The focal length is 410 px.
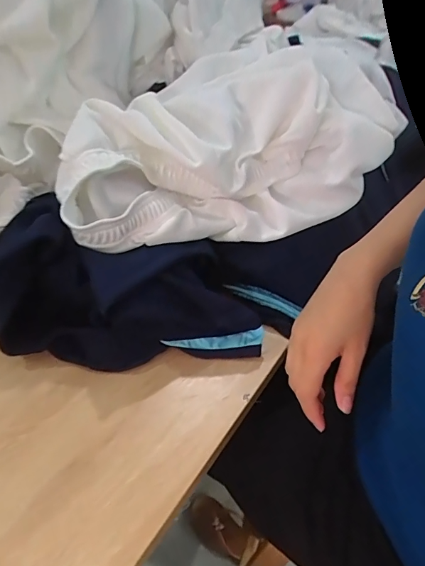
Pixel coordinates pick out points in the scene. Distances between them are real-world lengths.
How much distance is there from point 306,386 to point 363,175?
1.067ft

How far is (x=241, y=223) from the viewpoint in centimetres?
50.7

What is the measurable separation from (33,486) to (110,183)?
0.310m

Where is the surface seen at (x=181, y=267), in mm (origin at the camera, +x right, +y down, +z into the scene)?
(-34, -17, 447)

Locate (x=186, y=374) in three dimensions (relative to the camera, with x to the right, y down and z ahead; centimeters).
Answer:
(-2.8, 10.0, 45.0)

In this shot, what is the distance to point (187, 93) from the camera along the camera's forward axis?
20.22 inches

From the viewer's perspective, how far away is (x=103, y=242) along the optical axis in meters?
0.447

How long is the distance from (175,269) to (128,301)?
63mm

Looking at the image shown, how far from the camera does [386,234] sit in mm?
377

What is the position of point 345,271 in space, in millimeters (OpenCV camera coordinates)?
(119, -10, 365)

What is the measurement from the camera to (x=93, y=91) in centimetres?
57.0

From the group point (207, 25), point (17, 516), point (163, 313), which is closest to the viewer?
point (17, 516)

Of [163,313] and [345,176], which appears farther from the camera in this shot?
[345,176]

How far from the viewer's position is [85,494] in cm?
35.7

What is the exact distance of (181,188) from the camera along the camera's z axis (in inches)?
19.76

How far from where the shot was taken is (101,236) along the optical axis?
442 mm

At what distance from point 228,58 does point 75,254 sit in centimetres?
33.9

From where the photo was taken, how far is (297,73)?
20.36 inches

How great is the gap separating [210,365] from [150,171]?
0.238 m

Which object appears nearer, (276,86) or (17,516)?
(17,516)

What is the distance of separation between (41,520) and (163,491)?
0.102 metres

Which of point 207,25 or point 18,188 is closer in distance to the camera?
point 18,188

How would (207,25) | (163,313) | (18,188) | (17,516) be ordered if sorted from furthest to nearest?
1. (207,25)
2. (18,188)
3. (163,313)
4. (17,516)
